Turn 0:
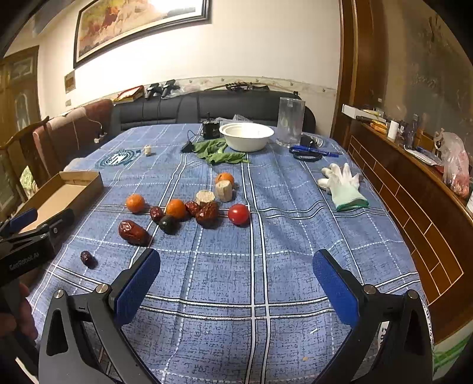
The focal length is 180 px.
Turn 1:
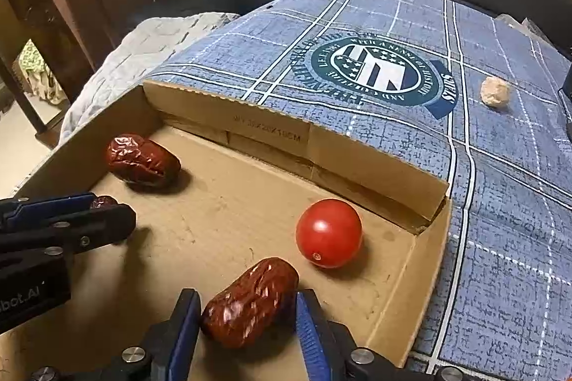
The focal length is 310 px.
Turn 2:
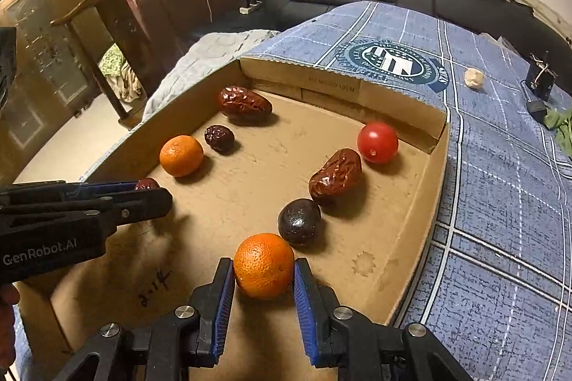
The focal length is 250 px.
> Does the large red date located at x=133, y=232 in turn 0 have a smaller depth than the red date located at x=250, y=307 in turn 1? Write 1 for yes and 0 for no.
0
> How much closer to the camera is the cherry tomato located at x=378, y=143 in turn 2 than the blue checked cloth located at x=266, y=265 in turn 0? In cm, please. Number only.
5.8
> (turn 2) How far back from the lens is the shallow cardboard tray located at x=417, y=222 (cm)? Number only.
11.5
